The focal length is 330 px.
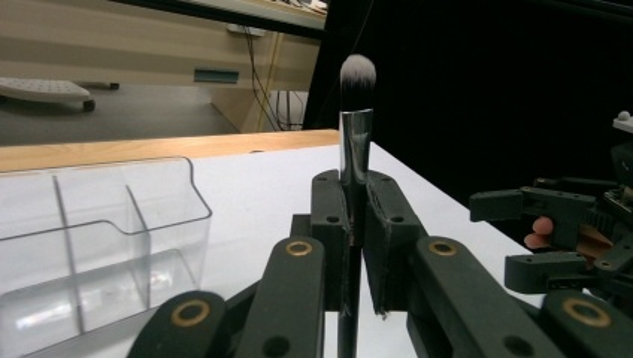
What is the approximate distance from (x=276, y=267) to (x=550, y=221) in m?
0.273

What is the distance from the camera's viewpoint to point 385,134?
155.3cm

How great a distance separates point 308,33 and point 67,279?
49.38 inches

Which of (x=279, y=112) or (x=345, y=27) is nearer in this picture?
(x=345, y=27)

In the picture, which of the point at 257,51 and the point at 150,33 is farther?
the point at 257,51

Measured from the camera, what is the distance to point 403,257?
8.0 cm

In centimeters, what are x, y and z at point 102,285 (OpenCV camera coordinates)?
(-13.8, 6.8, 20.7)

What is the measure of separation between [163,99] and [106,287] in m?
2.032

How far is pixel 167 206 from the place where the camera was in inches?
10.45

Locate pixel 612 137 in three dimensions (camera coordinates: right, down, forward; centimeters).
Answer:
(81.8, -11.4, 89.0)

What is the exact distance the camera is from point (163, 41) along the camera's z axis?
50.58 inches

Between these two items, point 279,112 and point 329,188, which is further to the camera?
point 279,112

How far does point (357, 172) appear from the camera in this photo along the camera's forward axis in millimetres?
93

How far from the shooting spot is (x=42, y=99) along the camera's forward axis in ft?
4.747

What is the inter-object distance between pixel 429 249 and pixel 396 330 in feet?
0.859

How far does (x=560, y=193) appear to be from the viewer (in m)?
0.250

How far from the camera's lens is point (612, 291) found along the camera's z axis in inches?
6.92
